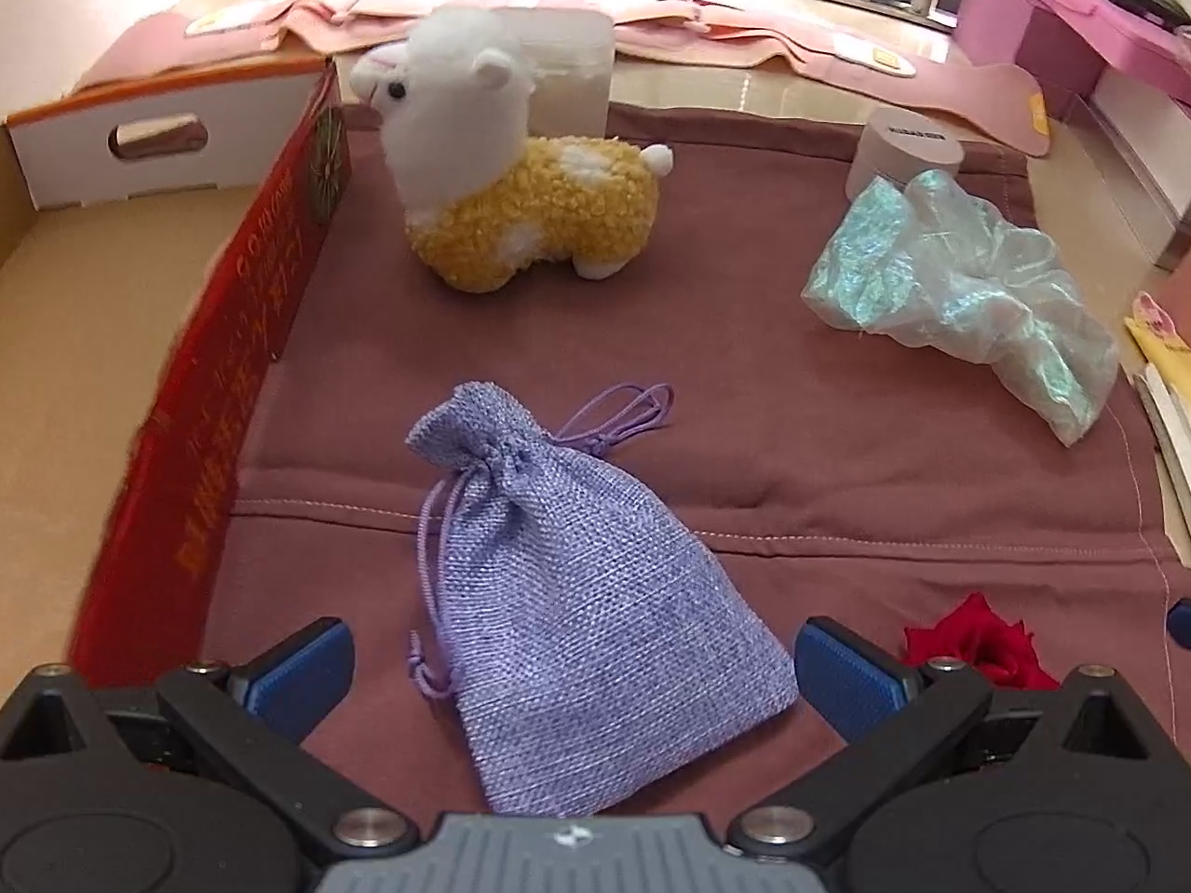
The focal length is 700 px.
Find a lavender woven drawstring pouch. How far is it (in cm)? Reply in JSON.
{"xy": [604, 651], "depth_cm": 17.6}
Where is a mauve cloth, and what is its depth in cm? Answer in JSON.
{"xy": [862, 479], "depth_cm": 24.1}
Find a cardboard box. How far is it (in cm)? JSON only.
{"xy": [50, 366], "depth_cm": 25.6}
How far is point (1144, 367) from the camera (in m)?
0.276
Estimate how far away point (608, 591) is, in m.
0.182
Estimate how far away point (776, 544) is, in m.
0.227
